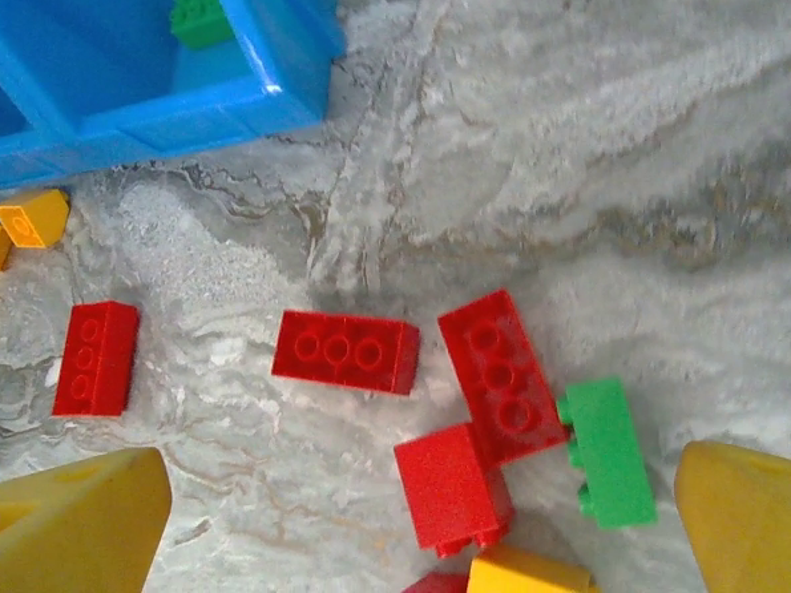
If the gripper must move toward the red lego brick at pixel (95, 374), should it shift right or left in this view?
Left.
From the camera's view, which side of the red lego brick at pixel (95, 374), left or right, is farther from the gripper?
Left.
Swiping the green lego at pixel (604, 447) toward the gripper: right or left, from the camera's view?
Left.
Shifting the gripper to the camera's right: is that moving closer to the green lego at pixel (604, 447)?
Yes.
